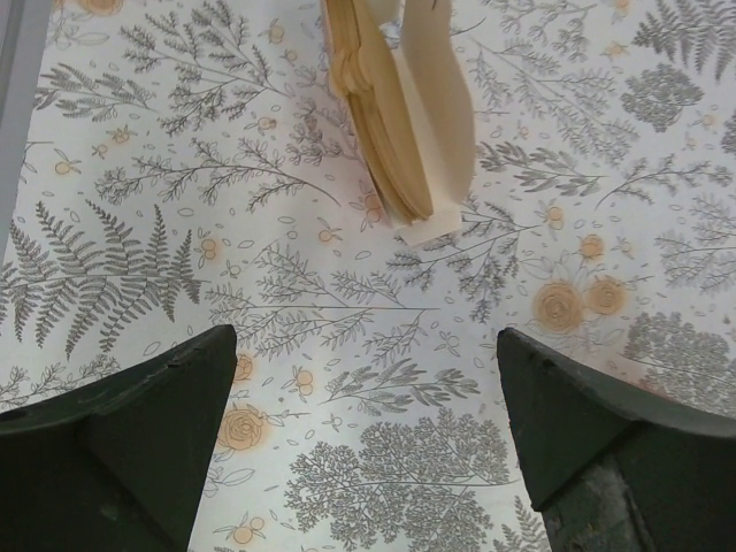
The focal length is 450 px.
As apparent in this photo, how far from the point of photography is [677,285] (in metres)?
0.349

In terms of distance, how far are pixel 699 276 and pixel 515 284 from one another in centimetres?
15.7

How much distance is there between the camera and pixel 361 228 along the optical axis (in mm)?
317

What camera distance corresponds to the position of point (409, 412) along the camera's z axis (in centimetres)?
31.0

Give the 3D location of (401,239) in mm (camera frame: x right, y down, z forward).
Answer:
(23, -29, 320)

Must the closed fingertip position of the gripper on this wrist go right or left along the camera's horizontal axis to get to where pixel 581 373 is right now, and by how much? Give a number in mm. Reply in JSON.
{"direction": "right", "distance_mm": 50}

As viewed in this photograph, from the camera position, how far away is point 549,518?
0.107 meters

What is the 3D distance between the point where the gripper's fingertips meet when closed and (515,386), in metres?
0.050

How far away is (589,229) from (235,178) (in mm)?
265

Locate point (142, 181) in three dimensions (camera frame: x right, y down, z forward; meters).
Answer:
(-0.152, -0.066, 0.298)

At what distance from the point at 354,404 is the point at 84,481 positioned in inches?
9.52

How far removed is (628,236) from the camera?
0.347 metres

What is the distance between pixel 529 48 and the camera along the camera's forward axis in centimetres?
35.0

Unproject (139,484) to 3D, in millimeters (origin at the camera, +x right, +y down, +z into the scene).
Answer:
(-46, 41, 88)

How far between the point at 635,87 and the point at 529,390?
351 mm

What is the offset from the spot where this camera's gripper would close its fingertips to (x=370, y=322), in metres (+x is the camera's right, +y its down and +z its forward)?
(0.003, 0.010, 0.162)

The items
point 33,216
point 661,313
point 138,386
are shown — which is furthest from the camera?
point 661,313

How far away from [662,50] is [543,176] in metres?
0.160

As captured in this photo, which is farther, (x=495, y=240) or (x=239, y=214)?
(x=495, y=240)

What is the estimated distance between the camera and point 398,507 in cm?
30.2

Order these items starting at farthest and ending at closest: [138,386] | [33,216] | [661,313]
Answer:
[661,313], [33,216], [138,386]

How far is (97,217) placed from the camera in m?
0.292

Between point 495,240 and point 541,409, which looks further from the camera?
point 495,240

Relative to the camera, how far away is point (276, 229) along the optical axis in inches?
12.13

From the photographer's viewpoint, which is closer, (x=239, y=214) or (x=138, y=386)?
(x=138, y=386)

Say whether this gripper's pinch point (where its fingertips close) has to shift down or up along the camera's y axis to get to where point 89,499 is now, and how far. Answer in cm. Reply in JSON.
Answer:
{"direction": "down", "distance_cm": 1.7}

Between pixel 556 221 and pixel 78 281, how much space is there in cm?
33.6
